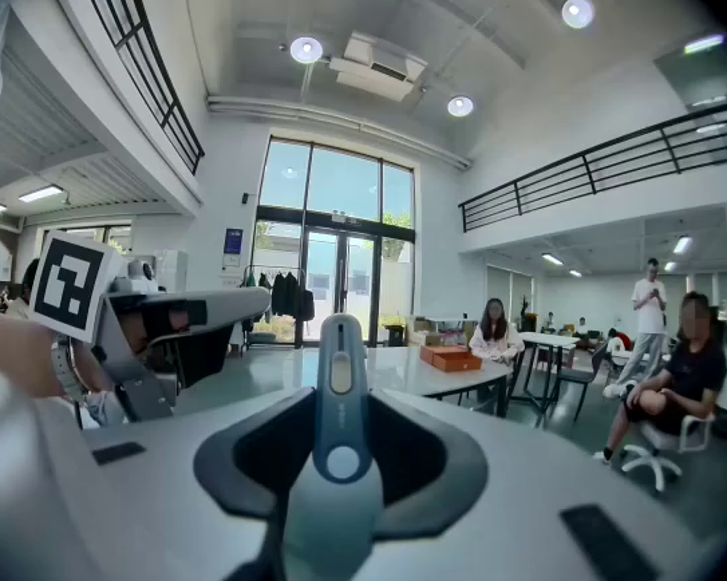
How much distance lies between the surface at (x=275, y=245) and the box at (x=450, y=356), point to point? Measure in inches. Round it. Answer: 136
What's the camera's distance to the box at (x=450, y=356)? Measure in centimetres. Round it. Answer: 100
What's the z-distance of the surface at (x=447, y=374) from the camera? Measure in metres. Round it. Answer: 0.88
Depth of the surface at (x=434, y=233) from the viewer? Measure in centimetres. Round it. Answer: 445
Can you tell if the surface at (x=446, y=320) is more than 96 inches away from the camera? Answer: yes
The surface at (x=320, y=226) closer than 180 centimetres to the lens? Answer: no
